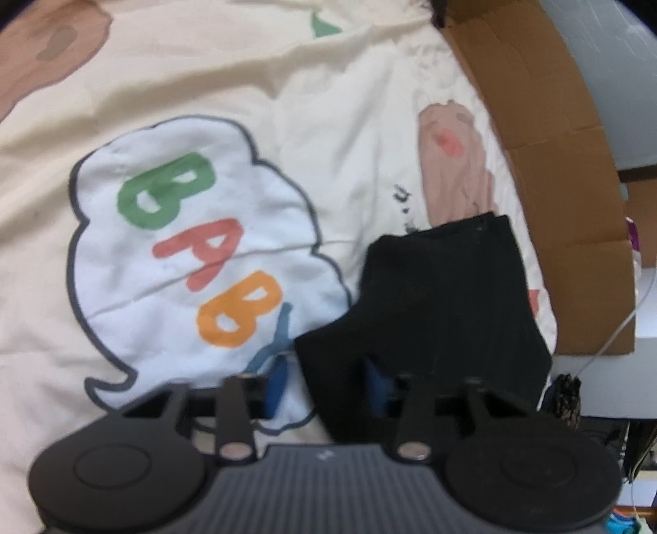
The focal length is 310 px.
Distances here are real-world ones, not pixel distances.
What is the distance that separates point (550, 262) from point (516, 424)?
0.581 m

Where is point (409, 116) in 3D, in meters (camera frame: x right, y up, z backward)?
(0.074, 0.150, -0.234)

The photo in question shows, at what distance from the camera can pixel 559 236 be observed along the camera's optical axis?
0.453 m

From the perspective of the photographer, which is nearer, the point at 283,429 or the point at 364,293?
the point at 283,429

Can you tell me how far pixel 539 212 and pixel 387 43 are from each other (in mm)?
438

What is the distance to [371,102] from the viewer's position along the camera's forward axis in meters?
0.203

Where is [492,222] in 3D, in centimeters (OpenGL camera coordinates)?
(16.9, 6.3, -27.1)

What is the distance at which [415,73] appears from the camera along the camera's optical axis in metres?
0.253

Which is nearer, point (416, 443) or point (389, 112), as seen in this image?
point (416, 443)

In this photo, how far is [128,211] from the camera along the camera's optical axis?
0.105m

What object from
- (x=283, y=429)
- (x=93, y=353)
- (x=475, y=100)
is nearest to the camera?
(x=93, y=353)

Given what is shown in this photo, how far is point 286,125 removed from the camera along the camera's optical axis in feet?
0.503

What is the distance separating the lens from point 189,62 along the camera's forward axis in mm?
111

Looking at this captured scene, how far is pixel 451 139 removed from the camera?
27.7 centimetres

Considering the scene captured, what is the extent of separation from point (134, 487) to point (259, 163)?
14.6 cm

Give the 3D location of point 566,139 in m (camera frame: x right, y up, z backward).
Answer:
(0.443, 0.268, -0.378)

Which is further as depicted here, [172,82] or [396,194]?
[396,194]

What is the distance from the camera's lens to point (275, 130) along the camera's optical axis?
0.489 ft

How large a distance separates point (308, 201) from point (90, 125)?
0.122 meters

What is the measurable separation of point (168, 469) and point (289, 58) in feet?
0.680

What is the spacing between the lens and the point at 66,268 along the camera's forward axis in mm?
84

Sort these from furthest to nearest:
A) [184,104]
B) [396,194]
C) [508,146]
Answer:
[508,146]
[396,194]
[184,104]

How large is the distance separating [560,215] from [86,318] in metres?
0.657
